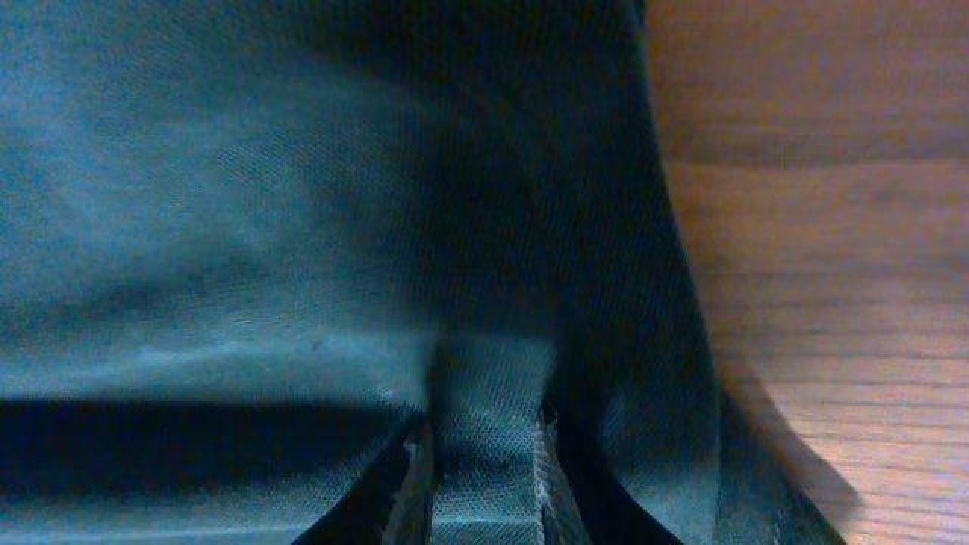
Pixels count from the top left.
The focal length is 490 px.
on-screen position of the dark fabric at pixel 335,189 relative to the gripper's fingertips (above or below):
above
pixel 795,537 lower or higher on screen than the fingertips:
lower
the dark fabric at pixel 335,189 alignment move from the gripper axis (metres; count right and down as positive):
(-0.024, -0.049)
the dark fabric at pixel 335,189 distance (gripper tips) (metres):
0.055
